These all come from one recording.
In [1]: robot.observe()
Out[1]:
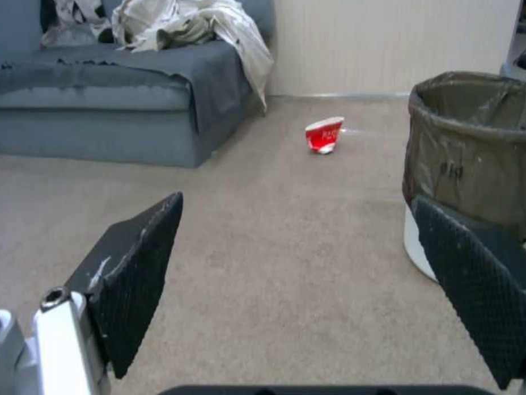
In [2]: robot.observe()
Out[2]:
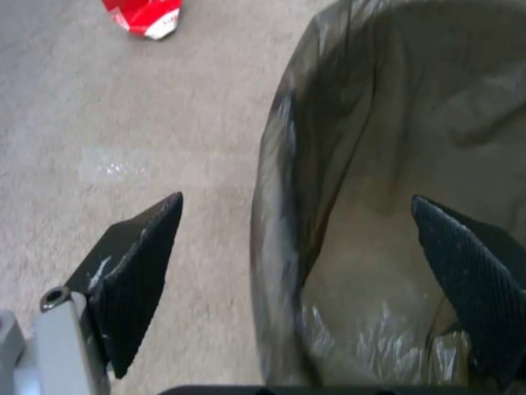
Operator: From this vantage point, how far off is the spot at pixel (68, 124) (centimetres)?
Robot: ~38.3 cm.
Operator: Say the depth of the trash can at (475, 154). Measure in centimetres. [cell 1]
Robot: ~40.5 cm.
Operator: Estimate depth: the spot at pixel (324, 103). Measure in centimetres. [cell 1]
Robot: ~140.6 cm.
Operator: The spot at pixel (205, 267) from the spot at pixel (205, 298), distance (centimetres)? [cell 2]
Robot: ~2.6 cm.
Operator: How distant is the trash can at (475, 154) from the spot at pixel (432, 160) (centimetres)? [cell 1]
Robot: ~6.9 cm.
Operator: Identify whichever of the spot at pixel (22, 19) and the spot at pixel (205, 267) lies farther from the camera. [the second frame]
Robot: The spot at pixel (22, 19).
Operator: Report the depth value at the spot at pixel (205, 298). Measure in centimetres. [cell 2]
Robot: ~30.0 cm.
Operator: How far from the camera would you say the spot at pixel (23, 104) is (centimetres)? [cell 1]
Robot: ~109.9 cm.
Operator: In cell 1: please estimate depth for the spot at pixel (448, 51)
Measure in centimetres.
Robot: ~127.9 cm.
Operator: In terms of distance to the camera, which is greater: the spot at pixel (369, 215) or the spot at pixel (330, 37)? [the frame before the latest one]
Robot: The spot at pixel (330, 37).
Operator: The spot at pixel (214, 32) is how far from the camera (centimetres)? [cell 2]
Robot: ~46.4 cm.
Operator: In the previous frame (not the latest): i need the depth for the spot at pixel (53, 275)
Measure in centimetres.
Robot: ~59.5 cm.
